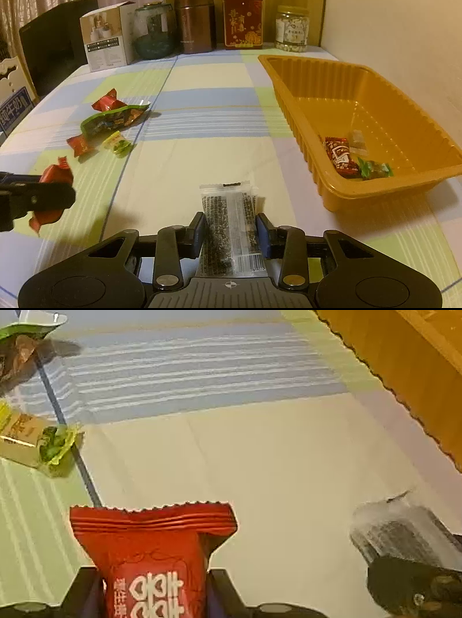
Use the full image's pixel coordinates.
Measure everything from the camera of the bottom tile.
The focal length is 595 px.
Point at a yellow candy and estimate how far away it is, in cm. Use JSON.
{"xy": [26, 443], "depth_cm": 26.2}
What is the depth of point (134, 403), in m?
0.309
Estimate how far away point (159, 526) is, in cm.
15.1
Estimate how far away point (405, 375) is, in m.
0.331
